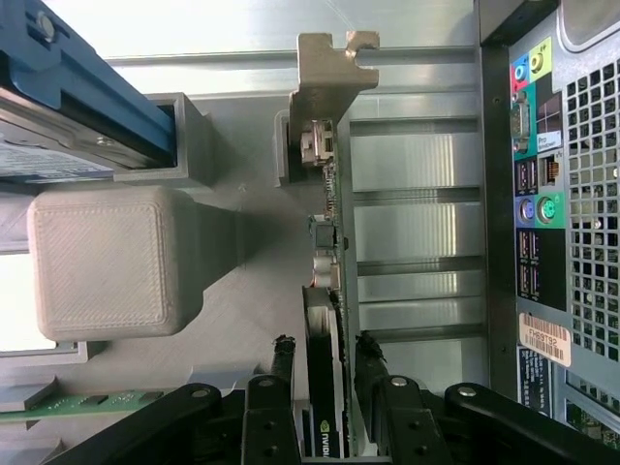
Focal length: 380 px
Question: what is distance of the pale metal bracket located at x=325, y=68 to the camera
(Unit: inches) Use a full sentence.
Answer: The pale metal bracket located at x=325, y=68 lies at roughly 3.5 in from the camera.

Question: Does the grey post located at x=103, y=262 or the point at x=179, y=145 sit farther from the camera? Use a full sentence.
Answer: Out of the grey post located at x=103, y=262 and the point at x=179, y=145, the one further from the camera is the point at x=179, y=145.

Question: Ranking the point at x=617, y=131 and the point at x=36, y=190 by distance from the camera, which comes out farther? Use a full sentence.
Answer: As for the point at x=617, y=131 and the point at x=36, y=190, the farther away is the point at x=36, y=190.

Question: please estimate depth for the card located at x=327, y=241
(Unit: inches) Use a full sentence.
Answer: The range from the camera to the card located at x=327, y=241 is 5.5 in.

